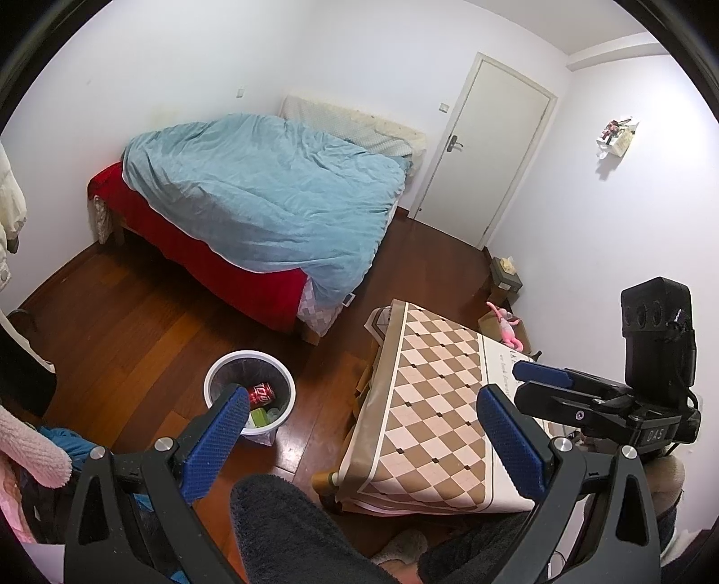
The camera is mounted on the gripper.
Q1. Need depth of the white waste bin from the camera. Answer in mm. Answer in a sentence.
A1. The camera sees the white waste bin at a depth of 636 millimeters.

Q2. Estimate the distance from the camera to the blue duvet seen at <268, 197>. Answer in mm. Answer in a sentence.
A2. The picture puts the blue duvet seen at <268, 197> at a depth of 872 millimeters.

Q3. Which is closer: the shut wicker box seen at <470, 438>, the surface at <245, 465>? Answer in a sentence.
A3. I don't see any shut wicker box in this image.

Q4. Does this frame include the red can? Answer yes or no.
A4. yes

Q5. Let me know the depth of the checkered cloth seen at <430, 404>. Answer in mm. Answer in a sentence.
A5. The checkered cloth seen at <430, 404> sits 599 millimeters from the camera.

